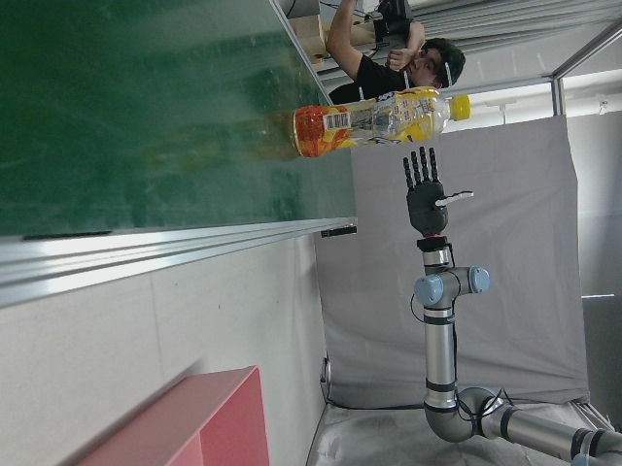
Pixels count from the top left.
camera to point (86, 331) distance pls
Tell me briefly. From the viewpoint of this photo, point (86, 331) is 45.2 centimetres away.
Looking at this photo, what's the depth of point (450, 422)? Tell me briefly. From the lens, point (450, 422) is about 118.8 centimetres away.
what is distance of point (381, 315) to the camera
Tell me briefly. The estimated depth of point (381, 315) from the camera is 168.8 centimetres.
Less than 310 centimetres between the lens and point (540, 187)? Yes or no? yes
